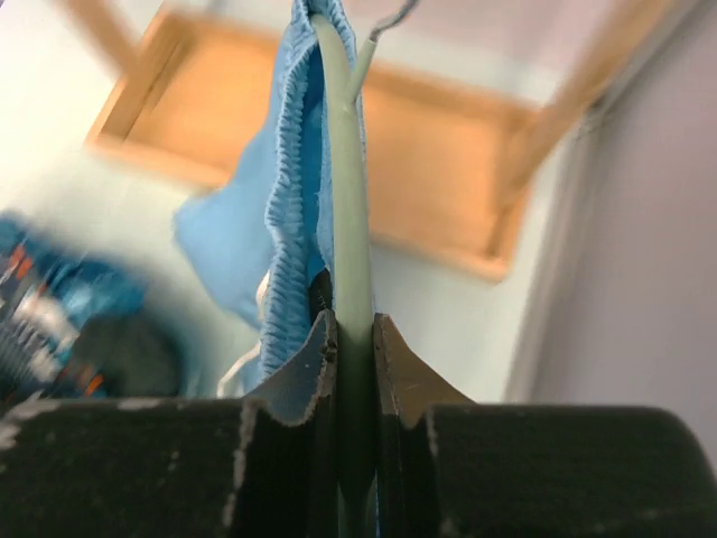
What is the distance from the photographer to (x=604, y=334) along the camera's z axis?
470 millimetres

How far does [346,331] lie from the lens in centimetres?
12.7

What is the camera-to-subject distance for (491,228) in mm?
578

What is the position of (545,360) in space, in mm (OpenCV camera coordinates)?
(226, 110, 543)

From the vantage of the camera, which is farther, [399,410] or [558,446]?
[399,410]

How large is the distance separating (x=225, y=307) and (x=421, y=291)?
245mm

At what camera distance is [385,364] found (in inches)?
3.87

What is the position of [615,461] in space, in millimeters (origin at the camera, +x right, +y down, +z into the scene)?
(19, 14, 32)

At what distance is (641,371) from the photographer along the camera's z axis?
1.283 ft

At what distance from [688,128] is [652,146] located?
60 millimetres

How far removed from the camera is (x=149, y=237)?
0.587 metres

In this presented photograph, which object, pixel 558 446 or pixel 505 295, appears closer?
pixel 558 446

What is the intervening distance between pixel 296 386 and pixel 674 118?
1.820 ft

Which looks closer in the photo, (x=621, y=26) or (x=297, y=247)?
(x=297, y=247)

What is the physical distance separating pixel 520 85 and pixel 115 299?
1.998ft

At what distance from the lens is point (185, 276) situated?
1.877 ft

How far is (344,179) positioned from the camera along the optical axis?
0.474 ft
